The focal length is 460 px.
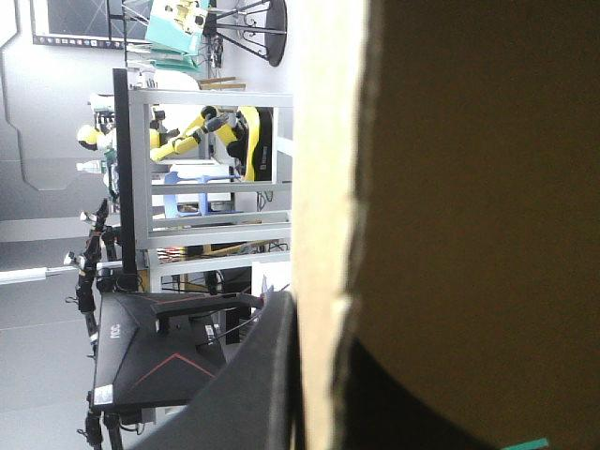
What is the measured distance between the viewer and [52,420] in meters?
3.24

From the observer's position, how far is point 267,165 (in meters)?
3.44

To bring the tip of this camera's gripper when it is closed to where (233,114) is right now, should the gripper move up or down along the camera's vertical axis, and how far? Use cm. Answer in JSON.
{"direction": "up", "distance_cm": 69.5}

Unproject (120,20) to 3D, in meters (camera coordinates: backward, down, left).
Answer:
(-3.291, -1.280, 1.234)

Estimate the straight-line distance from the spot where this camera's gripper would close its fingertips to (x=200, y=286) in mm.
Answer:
2582

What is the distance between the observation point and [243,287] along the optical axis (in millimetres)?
2293

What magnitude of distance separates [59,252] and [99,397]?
4.16 m

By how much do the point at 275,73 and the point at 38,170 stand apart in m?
3.25

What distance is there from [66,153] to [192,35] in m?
2.93

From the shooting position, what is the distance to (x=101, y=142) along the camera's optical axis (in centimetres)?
287.7

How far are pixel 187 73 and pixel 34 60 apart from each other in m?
2.56

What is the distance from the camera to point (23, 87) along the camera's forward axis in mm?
5067

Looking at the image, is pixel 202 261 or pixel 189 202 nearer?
pixel 202 261

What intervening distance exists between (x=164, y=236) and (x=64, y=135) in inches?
160.20

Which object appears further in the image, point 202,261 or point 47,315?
point 47,315

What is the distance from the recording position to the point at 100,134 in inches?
121.16

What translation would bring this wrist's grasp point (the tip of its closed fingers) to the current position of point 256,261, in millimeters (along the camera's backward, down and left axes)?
(-1761, 210, 163)

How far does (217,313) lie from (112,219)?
42.07 inches

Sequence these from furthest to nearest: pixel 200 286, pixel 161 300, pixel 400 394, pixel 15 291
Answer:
pixel 15 291, pixel 200 286, pixel 161 300, pixel 400 394

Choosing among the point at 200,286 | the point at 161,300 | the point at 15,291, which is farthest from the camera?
the point at 15,291

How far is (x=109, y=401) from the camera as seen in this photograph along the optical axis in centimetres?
129.2

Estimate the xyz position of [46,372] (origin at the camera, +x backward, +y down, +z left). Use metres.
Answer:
(-3.624, 1.323, 1.929)

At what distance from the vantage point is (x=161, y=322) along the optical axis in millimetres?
1513

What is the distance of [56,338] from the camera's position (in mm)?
3981

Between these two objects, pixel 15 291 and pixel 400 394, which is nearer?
pixel 400 394

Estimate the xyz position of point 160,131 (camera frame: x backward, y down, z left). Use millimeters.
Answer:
(-3447, -521, 1002)

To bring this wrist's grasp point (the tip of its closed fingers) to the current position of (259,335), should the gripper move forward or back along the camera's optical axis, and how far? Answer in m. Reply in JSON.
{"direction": "back", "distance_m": 0.028}
